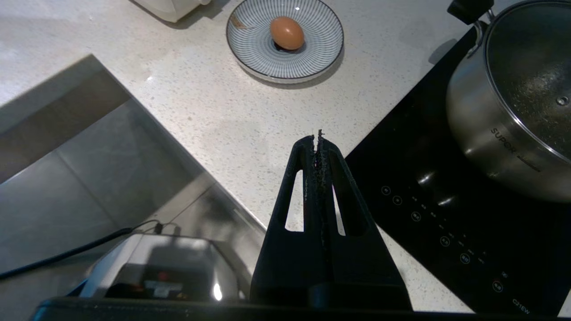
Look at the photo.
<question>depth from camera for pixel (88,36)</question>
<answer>Approx. 17.8 in.</answer>
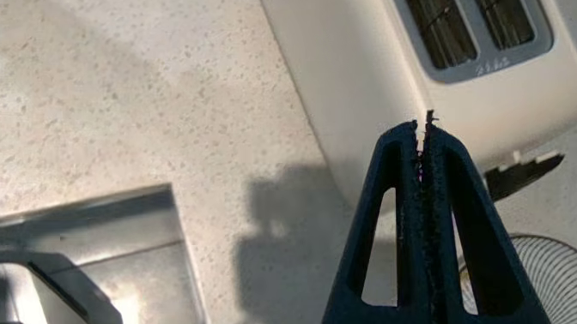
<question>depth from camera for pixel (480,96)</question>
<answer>Approx. 11.1 in.</answer>
